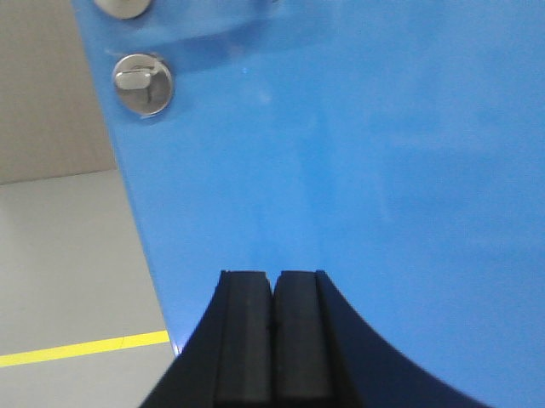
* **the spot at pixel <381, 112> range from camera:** 0.38 metres.
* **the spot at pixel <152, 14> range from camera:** 0.34 metres.
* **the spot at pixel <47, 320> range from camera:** 1.61 metres.
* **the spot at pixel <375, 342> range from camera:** 0.08 metres.
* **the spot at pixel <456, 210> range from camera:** 0.42 metres.
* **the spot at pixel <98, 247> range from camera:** 2.05 metres.
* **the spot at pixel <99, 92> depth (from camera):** 0.37 metres.
